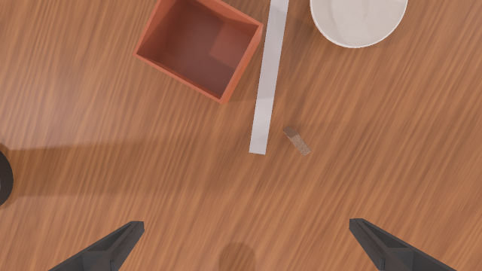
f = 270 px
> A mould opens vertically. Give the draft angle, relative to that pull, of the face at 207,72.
90°
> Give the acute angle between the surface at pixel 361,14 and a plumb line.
90°
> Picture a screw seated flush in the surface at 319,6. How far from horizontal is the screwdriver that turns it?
51°
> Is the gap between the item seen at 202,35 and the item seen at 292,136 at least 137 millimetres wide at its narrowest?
No
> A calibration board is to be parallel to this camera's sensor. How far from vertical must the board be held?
82°
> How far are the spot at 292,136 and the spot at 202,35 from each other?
148 millimetres
